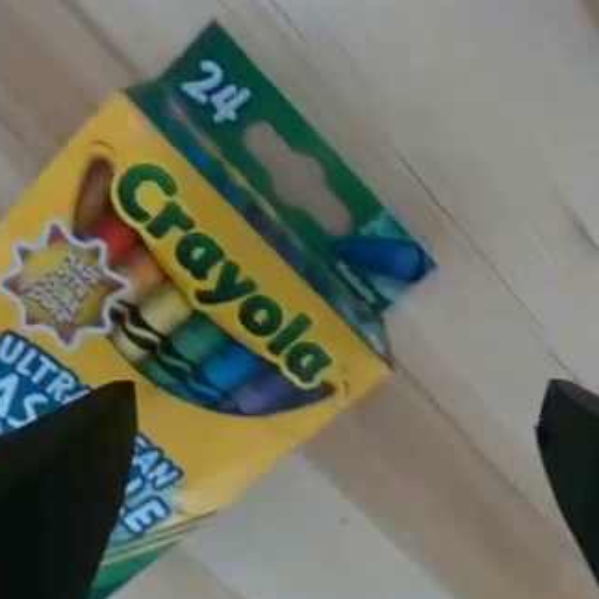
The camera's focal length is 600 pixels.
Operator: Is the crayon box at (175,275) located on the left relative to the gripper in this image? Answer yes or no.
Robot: yes
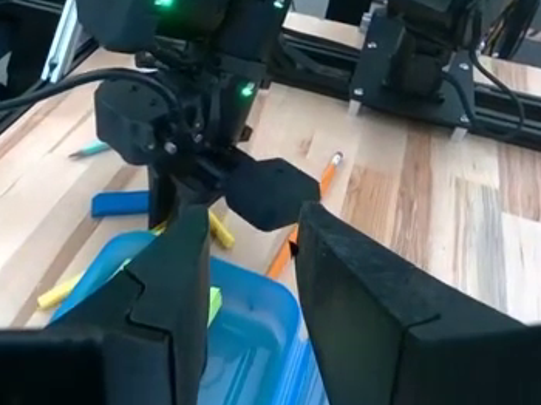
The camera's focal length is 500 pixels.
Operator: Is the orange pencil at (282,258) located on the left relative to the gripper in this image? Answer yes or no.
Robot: no
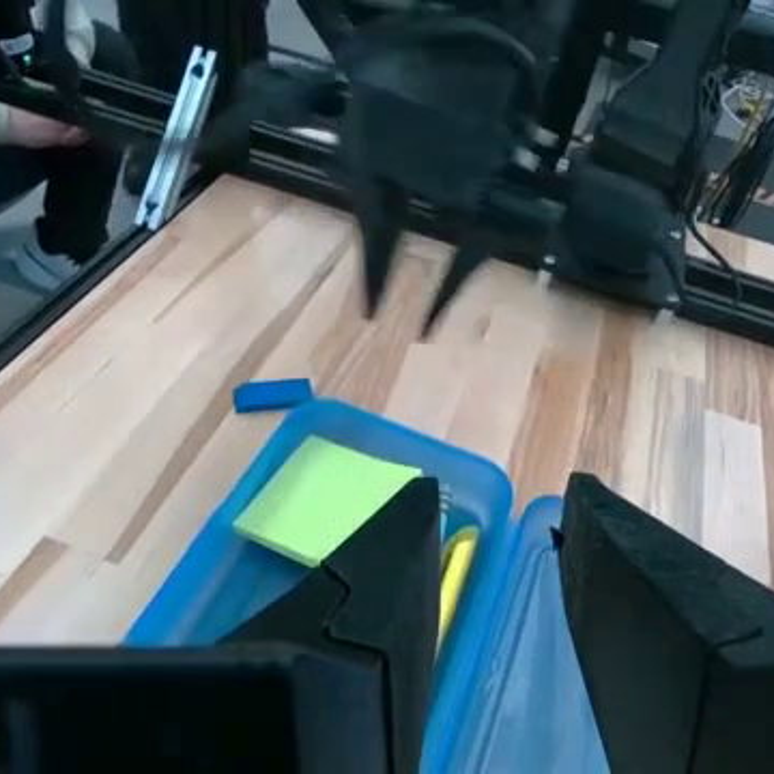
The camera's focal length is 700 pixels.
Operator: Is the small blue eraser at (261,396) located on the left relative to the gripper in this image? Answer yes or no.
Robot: yes
